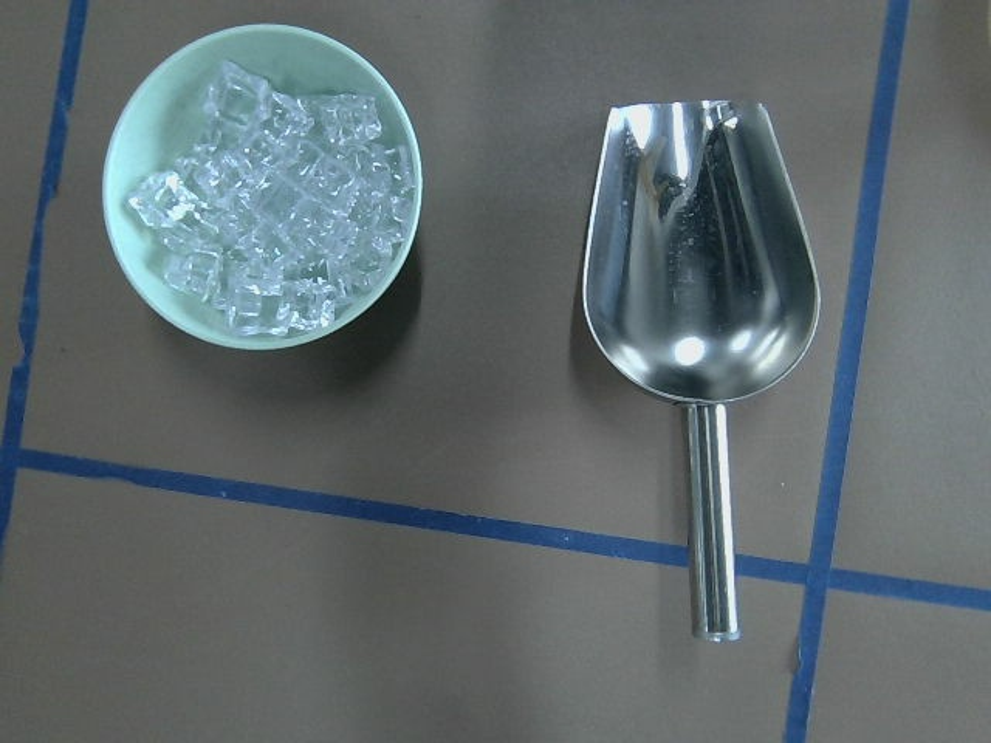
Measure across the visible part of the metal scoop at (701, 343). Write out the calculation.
Real size: about 23.8 cm
Edges: (701, 102), (701, 636)
Apparent size = 636 - 102 = 534 px
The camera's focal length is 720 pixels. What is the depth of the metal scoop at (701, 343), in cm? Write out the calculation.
Distance = focal length * real size / apparent size = 720 * 23.8 / 534 = 32.1 cm
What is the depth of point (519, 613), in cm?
34.6
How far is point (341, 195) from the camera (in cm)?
31.4
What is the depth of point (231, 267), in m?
0.316
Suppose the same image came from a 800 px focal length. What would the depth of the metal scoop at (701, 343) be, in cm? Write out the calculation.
Distance = focal length * real size / apparent size = 800 * 23.8 / 534 = 35.7 cm
